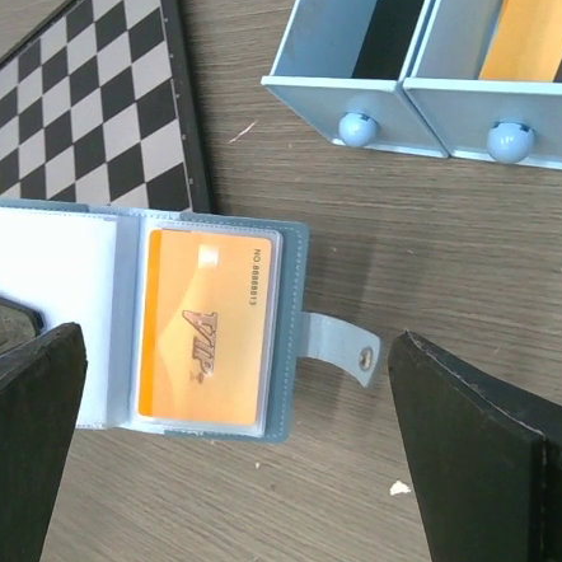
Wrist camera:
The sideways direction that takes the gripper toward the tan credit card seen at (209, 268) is left.
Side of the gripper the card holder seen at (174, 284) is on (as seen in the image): left
